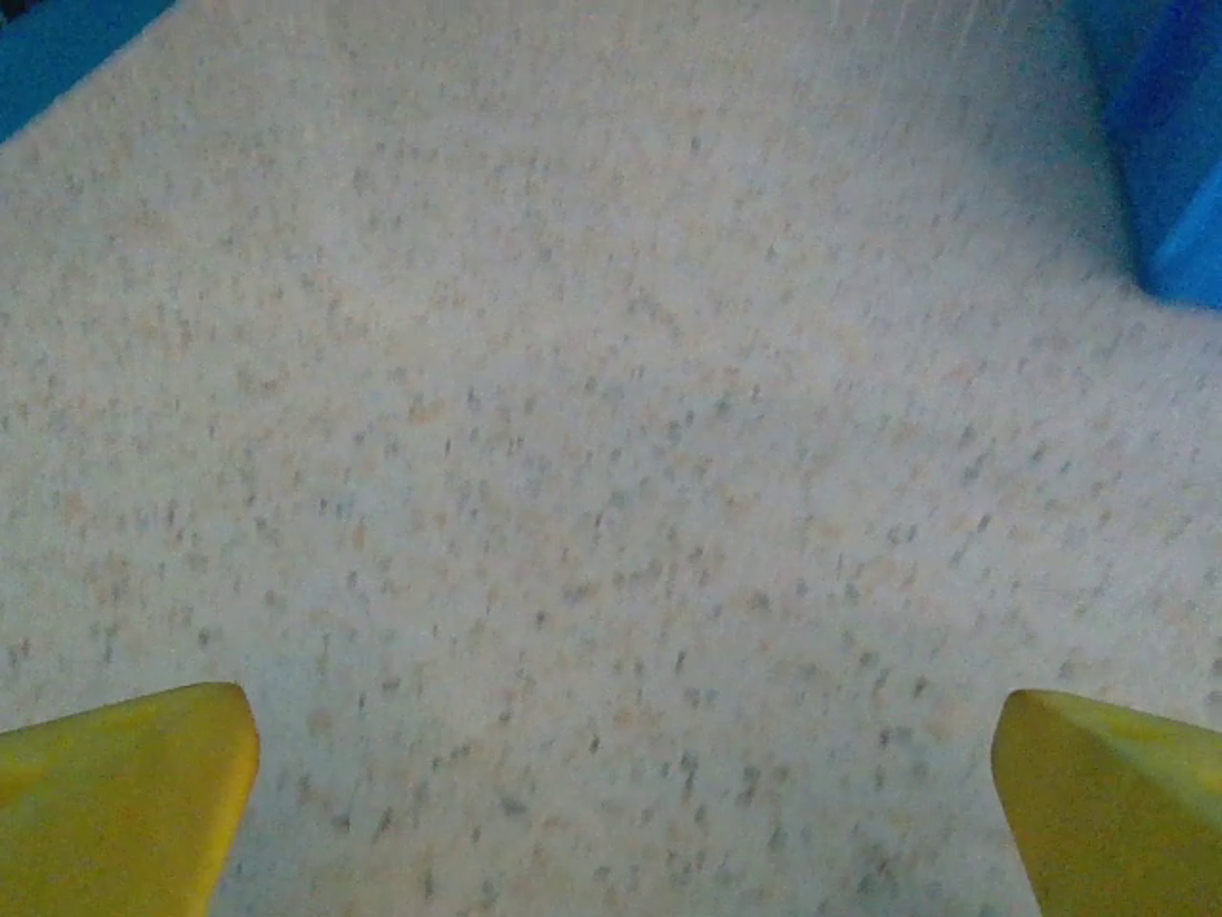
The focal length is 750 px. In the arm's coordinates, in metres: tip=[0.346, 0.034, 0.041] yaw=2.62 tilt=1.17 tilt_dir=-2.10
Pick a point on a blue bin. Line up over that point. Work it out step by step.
Blue bin: pixel (1156, 48)
Going straight down, the gripper lands at: (618, 798)
Gap right in the image ≈ 0.139 m
Gap up in the image ≈ 0.174 m
Image right, in the arm's axes = (cos(yaw), sin(yaw)) = (cos(2.62), sin(2.62)) = (-0.867, 0.498)
Image up, in the arm's axes = (-sin(yaw), cos(yaw)) = (-0.498, -0.867)
Move = gap right × image right + gap up × image up = 0.139 × (-0.867, 0.498) + 0.174 × (-0.498, -0.867) = (-0.207, -0.082) m
New position = tip + move = (0.346, 0.034) + (-0.207, -0.082) = (0.139, -0.048) m
Length of the move = √((-0.207)² + (-0.082)²) = 0.223 m
Lined up before the move (within 0.02 m)? 0.223 ≥ 0.02, so no
